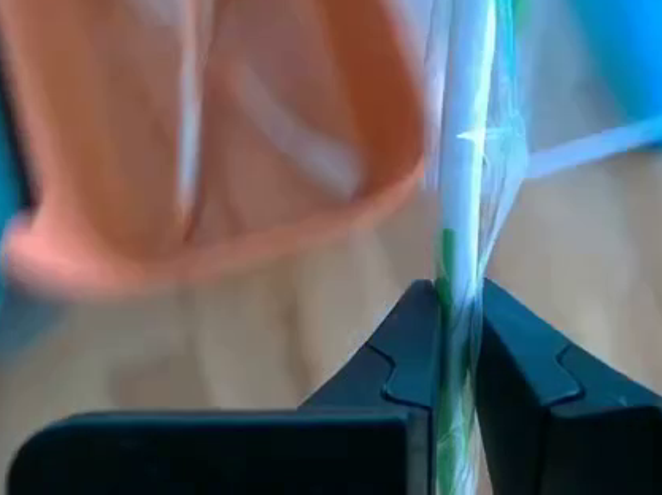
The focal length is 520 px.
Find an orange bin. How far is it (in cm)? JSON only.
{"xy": [305, 29], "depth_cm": 25.5}
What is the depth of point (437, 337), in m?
0.077
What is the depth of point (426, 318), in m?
0.083
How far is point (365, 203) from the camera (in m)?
0.179
